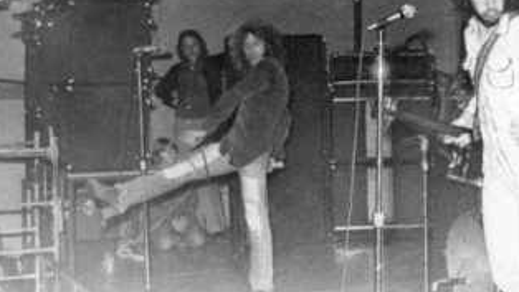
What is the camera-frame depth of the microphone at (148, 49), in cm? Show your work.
Opposite edges: (132, 49), (168, 49)
Physical size across the view ≈ 23.9 cm
Size in pixels = 168 − 132 = 36 px
Focal length ≈ 1000 px
Distance from the camera = focal length × physical size ÷ size in pixels = 1000 × 23.9 ÷ 36 = 663.9 cm
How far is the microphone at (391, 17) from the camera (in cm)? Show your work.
Opposite edges: (366, 27), (416, 9)
Physical size across the view ≈ 23.2 cm
Size in pixels = √((416 − 366)² + (27 − 9)²) = 53 px
Distance from the camera = focal length × physical size ÷ size in pixels = 1000 × 23.2 ÷ 53 = 437.7 cm
